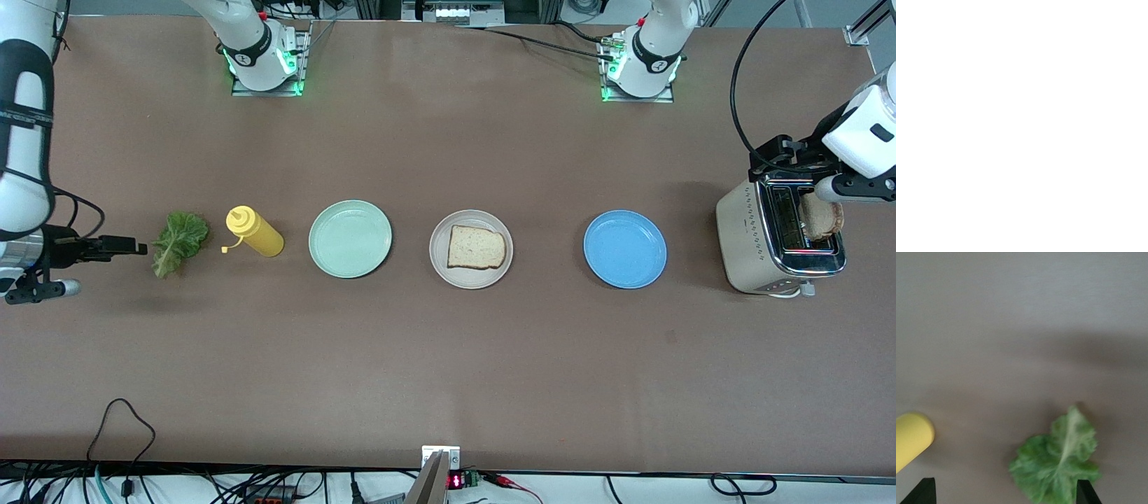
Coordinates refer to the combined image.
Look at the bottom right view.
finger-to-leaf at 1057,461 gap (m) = 0.17
